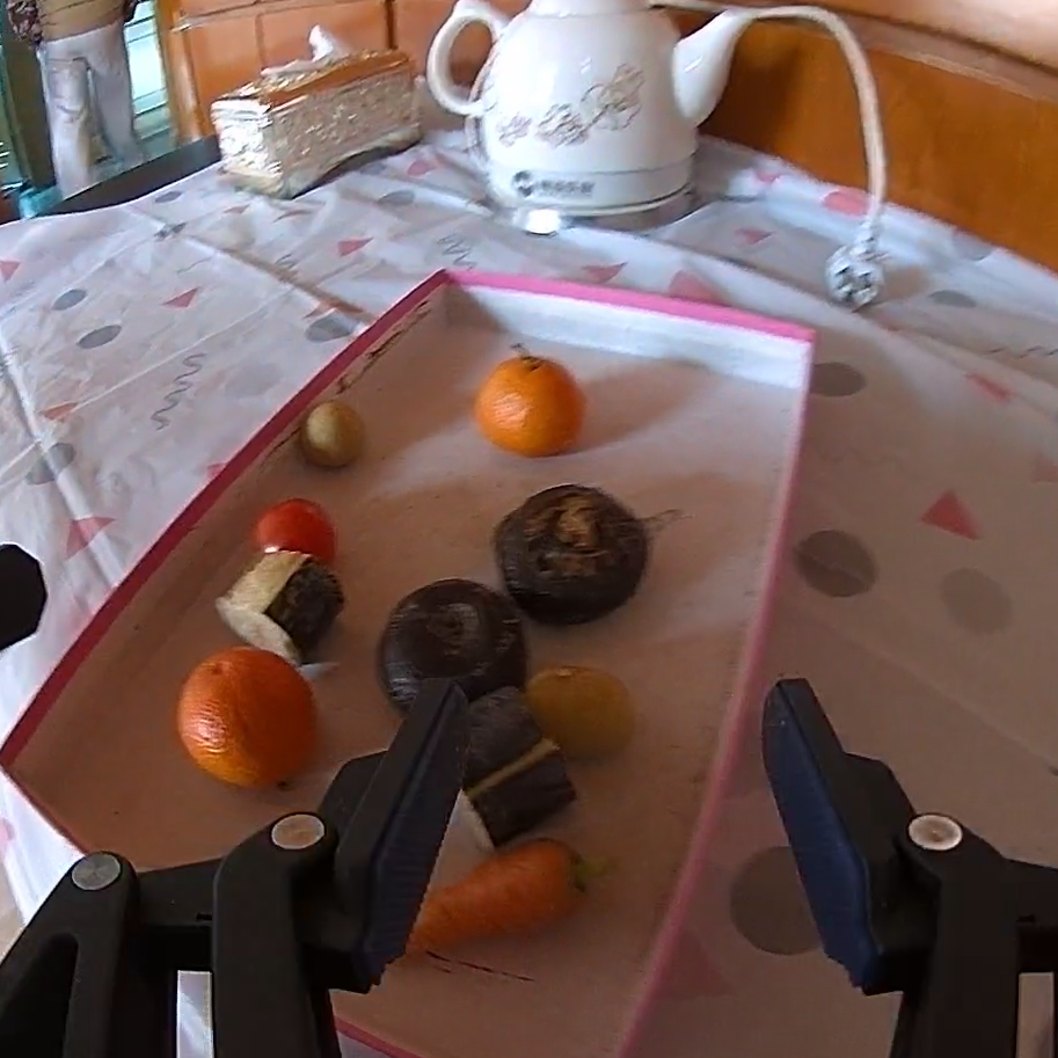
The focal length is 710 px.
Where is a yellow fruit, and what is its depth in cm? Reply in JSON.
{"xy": [581, 709], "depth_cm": 17.5}
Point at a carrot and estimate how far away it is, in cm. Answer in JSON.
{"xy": [503, 890], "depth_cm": 14.1}
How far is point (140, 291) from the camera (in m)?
0.408
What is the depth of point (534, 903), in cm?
14.0
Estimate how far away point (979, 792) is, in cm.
18.0
